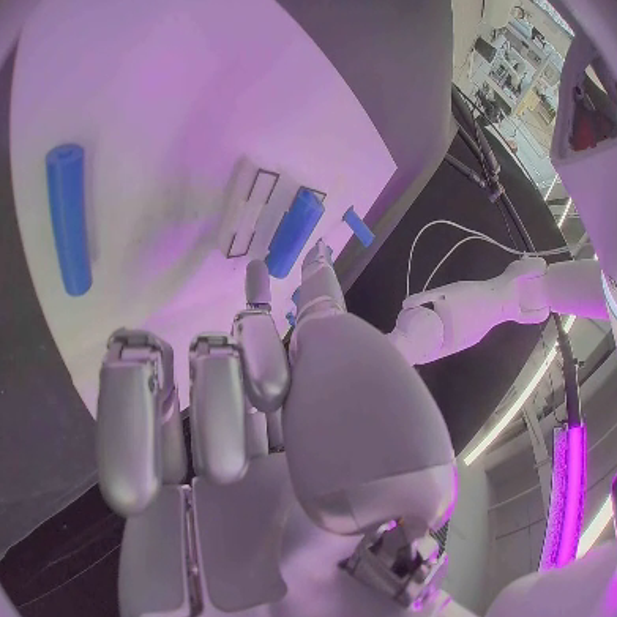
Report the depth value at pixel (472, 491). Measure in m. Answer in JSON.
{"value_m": 1.464}
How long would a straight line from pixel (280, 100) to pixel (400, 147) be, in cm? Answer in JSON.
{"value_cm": 24.0}
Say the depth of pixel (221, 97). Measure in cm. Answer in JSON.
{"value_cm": 7.6}
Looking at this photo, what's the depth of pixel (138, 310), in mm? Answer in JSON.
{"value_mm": 115}
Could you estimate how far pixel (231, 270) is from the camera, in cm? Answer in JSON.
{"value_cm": 17.7}
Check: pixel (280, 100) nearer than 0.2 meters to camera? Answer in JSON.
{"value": true}
